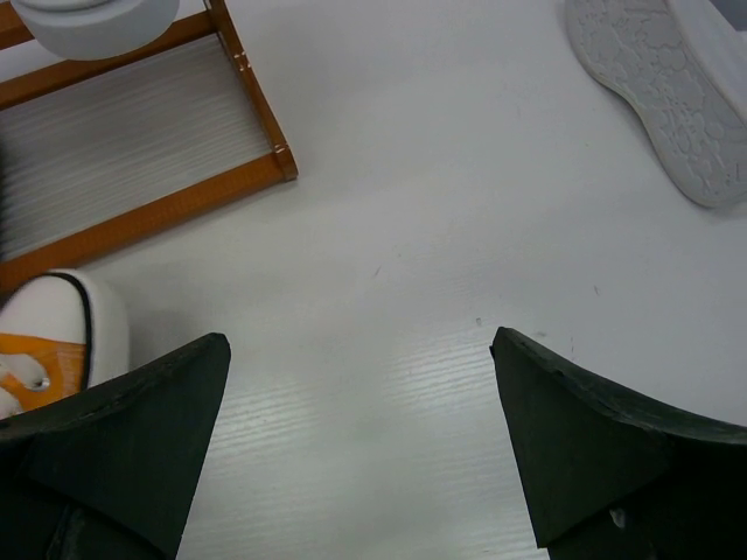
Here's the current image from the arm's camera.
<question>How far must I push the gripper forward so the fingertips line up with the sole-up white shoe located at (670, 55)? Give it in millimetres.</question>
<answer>258 millimetres or so.</answer>
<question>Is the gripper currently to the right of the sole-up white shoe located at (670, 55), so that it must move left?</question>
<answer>No</answer>
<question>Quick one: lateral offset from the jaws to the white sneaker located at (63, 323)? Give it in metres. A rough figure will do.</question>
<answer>It's 0.16 metres to the left.</answer>
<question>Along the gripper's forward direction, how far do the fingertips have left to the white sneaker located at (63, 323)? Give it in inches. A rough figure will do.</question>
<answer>About 2 inches.</answer>
